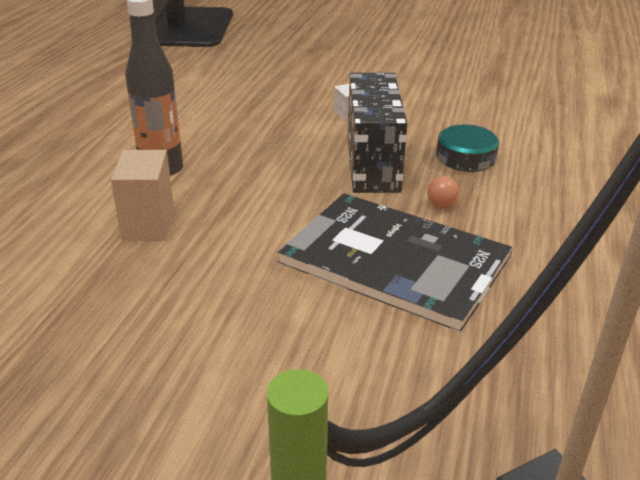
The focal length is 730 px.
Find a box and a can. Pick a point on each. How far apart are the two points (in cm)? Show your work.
Box: pixel (376, 132), depth ≈ 90.2 cm
Can: pixel (467, 147), depth ≈ 98.5 cm
Gap across the image ≈ 13.0 cm
Depth gap = 98.5 - 90.2 = 8.3 cm
Straight-line distance = sqrt(gap across the image^2 + depth gap^2) = sqrt(13.0^2 + 8.3^2) = 15.4 cm
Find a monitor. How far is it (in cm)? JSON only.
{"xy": [190, 24], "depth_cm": 146.5}
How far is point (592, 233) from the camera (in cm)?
38.4
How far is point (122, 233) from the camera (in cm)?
85.0
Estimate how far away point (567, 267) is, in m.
0.390
